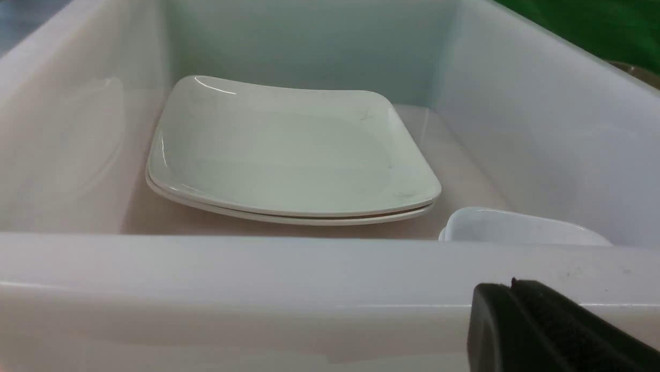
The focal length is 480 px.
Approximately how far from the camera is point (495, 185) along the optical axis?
0.48 m

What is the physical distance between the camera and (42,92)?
24.4 centimetres

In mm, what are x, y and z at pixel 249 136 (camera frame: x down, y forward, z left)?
(-50, 488, 82)

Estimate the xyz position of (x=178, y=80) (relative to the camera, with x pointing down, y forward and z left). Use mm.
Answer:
(-127, 587, 182)

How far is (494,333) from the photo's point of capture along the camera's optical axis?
0.318 ft

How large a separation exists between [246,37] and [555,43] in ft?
1.09

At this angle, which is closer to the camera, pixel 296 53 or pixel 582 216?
pixel 582 216

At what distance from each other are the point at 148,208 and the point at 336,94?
0.28 metres

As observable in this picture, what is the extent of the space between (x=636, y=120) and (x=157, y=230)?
0.35 metres

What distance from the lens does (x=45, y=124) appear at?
24.7 centimetres

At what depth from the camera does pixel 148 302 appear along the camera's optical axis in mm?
135

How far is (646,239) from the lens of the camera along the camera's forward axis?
12.63 inches

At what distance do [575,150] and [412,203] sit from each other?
0.14 metres

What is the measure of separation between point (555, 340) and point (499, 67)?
0.45 metres

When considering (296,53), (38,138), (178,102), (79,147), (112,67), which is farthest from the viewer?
(296,53)

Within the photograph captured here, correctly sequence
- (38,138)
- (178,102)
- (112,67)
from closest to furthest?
(38,138)
(112,67)
(178,102)

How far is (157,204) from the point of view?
14.91 inches

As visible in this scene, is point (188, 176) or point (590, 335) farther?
point (188, 176)

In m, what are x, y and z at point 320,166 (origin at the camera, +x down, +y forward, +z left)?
(-0.018, 0.461, 0.009)

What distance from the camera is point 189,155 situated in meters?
0.44

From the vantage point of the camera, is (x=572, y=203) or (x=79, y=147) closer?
(x=79, y=147)

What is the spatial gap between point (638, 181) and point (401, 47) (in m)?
0.34

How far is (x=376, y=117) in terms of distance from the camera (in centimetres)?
54.6
